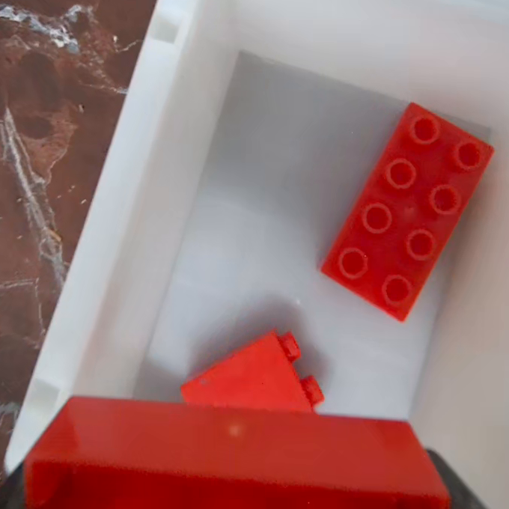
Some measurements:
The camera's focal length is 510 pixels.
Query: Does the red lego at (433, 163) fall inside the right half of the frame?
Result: yes
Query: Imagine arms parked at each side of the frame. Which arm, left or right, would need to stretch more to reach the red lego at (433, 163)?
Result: left
